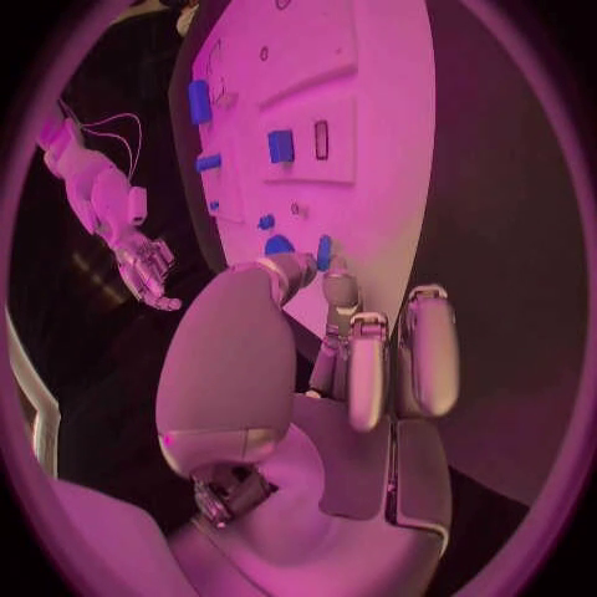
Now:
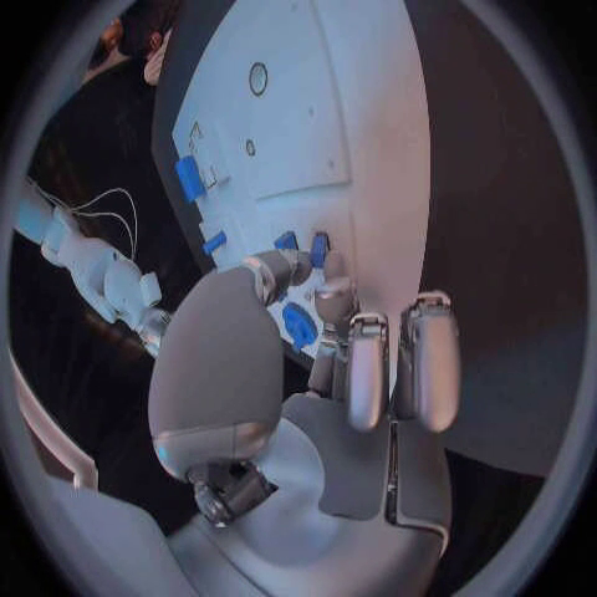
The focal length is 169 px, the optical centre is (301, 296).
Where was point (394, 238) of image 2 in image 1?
[400, 127]
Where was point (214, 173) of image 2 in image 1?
[224, 84]
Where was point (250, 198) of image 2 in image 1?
[253, 107]
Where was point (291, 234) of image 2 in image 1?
[288, 130]
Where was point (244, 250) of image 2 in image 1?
[236, 170]
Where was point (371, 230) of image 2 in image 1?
[374, 119]
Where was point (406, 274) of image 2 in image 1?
[412, 172]
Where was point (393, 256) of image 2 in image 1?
[398, 149]
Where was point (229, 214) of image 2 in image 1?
[229, 133]
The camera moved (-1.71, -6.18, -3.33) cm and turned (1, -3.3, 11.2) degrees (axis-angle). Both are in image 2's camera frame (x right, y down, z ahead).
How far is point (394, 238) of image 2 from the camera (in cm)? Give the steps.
Match in image 1: (400, 127)
Lens distortion: too large to triangulate
Depth ≈ 10.6 cm
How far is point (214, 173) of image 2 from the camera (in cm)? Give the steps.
Match in image 1: (224, 84)
Lens distortion: too large to triangulate
Depth ≈ 16.7 cm
